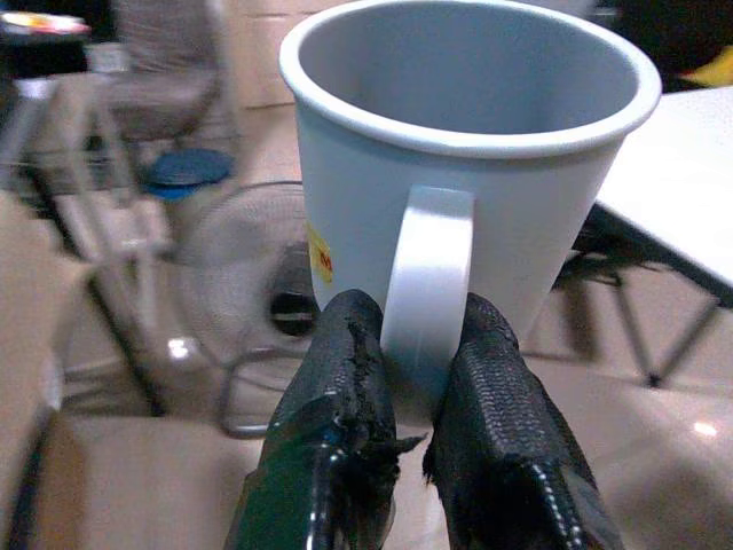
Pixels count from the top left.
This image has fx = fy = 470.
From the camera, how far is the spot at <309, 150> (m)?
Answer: 0.105
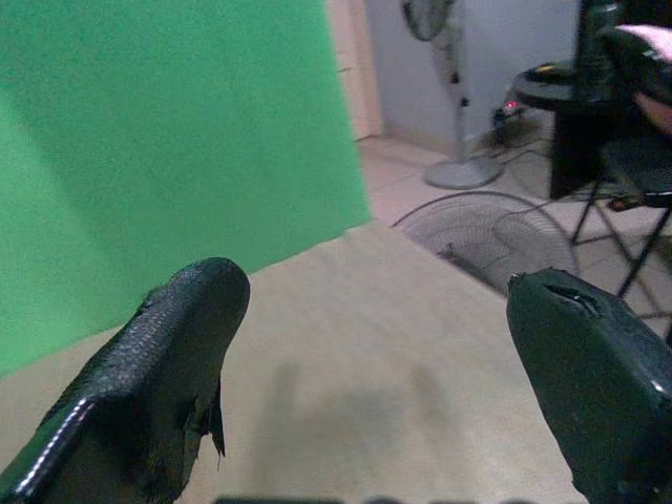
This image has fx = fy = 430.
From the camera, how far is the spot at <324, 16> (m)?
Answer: 0.297
